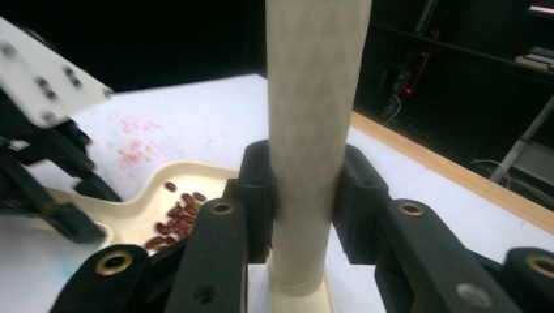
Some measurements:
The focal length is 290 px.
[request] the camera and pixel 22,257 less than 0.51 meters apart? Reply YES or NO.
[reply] YES
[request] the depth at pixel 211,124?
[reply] Maybe 0.415 meters.
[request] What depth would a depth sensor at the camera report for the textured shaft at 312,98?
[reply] It's 0.070 meters away.
